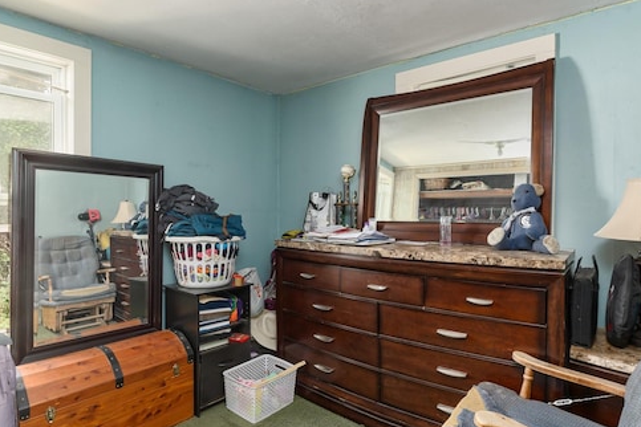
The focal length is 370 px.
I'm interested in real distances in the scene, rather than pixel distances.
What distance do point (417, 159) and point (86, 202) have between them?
2.17m

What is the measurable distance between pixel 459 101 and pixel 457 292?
130 cm

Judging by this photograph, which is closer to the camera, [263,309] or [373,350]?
[373,350]

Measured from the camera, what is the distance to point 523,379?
5.30 ft

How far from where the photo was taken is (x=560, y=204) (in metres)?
2.16

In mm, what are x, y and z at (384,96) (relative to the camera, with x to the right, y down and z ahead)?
(484, -892, 2847)

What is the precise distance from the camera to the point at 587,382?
145cm

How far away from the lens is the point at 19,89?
7.03 ft

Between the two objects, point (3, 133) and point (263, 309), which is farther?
point (263, 309)

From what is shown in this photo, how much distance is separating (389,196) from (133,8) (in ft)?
6.42

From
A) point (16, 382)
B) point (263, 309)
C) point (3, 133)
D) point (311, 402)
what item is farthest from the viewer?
point (263, 309)

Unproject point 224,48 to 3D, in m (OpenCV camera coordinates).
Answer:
(-0.66, -1.13, 2.55)

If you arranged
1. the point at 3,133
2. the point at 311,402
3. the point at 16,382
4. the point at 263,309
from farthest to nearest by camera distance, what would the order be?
the point at 263,309
the point at 311,402
the point at 3,133
the point at 16,382

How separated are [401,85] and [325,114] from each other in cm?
72

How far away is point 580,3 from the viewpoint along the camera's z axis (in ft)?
6.62

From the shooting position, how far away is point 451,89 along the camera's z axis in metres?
2.48

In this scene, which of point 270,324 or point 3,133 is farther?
point 270,324

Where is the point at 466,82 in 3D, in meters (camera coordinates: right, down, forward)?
(0.94, -0.84, 2.42)

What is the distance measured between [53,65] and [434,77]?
2463 millimetres

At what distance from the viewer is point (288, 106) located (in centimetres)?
350

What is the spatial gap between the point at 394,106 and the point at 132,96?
185 centimetres

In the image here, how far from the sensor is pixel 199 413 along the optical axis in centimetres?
232

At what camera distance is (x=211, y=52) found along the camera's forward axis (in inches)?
103
